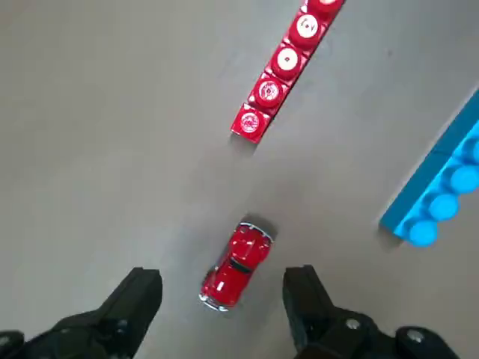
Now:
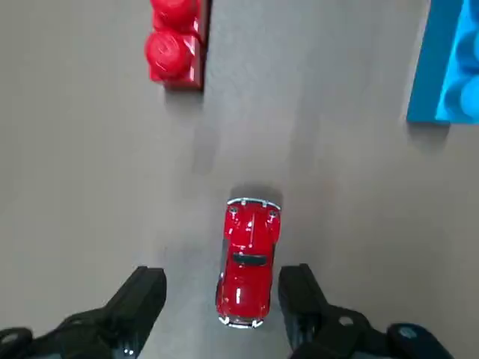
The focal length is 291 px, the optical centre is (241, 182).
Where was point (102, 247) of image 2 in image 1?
[141, 212]
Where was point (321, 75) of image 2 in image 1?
[338, 169]
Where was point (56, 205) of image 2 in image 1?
[125, 171]
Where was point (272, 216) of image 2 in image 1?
[265, 244]
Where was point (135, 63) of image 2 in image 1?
[222, 107]
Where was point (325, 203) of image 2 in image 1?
[303, 251]
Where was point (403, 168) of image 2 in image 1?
[364, 251]
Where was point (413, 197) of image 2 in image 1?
[362, 273]
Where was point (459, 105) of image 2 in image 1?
[409, 232]
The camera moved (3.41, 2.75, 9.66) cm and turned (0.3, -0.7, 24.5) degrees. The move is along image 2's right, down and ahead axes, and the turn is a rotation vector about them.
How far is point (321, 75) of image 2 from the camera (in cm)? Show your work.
In image 1: (338, 169)
Lens distortion: small
With the camera's turn undone = (338, 169) rotated by (-0.3, 0.7, -24.5) degrees = (328, 131)
Disparity in y = 131 - 75 = 56 px
Pixels from centre = 131 - 182 = -51 px
Depth = (focal length * move down - pixels from centre * move ahead) / disparity = (291 * 2.75 - (-51) * 9.66) / 56 = (800.25 - (-492.66)) / 56 = 1292.91 / 56 = 23.1 cm
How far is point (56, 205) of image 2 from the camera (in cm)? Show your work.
In image 1: (125, 171)
Lens distortion: small
With the camera's turn undone = (125, 171) rotated by (-0.3, 0.7, -24.5) degrees = (135, 221)
Disparity in x = 135 - 56 = 79 px
Pixels from centre = 135 - 241 = -106 px
Depth = (focal length * move right - pixels from centre * move ahead) / disparity = (291 * 3.41 - (-106) * 9.66) / 79 = (992.31 - (-1023.96)) / 79 = 2016.27 / 79 = 25.5 cm
